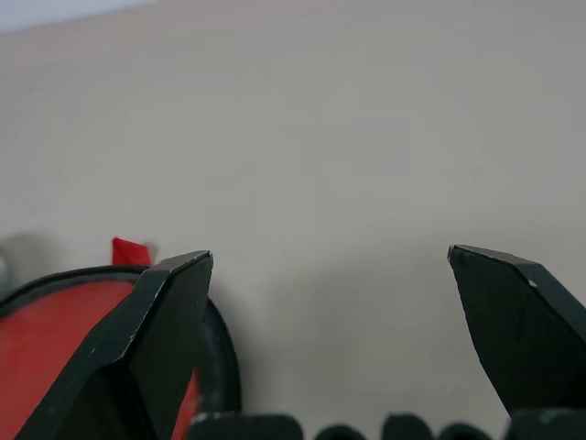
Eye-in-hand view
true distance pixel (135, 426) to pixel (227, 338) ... 0.10 m
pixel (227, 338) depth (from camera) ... 0.16 m
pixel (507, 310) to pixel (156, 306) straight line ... 0.07 m
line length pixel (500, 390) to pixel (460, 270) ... 0.03 m
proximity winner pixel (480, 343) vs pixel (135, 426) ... Pixel (135, 426)
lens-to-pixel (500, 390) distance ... 0.08 m
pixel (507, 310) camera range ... 0.08 m
